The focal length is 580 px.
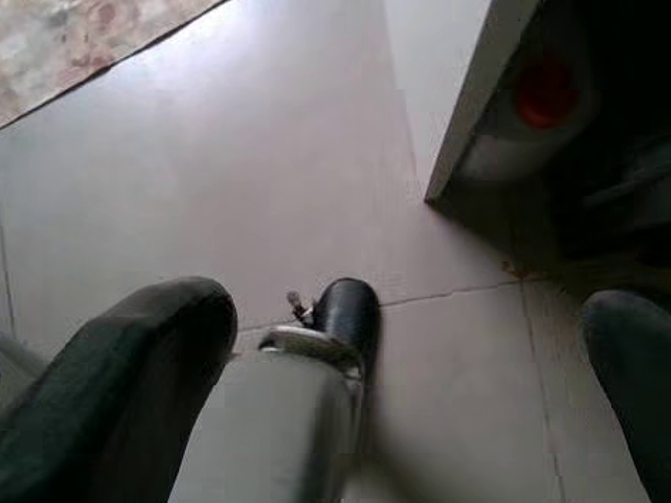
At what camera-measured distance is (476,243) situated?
63.0 cm

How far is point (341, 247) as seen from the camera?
25.38 inches

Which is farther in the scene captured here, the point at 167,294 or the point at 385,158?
the point at 385,158

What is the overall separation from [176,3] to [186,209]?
248 mm

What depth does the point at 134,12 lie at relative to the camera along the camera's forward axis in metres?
0.687

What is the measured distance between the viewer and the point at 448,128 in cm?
33.7

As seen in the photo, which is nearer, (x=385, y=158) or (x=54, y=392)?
(x=54, y=392)

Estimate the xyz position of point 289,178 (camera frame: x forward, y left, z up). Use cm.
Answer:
(65.5, 5.2, 8.4)

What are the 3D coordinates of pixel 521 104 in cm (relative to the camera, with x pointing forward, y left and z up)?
(40.6, -13.4, 10.7)

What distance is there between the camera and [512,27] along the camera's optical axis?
0.591 feet

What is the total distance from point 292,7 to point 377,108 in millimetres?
158

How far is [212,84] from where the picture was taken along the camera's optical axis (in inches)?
26.44

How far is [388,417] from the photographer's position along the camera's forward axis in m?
0.631

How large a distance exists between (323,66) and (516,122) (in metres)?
0.307

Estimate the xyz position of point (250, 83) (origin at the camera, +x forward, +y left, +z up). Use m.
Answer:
(0.666, 0.098, 0.196)

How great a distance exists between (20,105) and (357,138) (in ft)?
1.348

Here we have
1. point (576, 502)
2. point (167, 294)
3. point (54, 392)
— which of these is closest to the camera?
point (54, 392)

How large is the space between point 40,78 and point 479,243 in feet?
1.829

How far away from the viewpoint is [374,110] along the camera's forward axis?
64.7 cm

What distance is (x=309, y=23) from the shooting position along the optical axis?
0.661 m

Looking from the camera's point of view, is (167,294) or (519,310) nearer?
(167,294)

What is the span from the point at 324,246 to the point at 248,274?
0.093 meters

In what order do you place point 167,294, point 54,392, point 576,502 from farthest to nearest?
point 576,502, point 167,294, point 54,392
